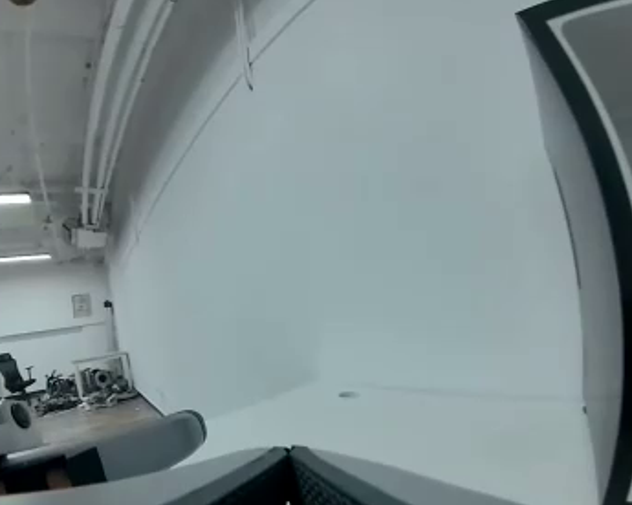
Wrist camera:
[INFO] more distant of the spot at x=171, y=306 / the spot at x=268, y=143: spot at x=171, y=306
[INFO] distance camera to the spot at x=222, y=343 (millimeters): 1331
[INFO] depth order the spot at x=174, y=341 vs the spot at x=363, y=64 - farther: spot at x=174, y=341
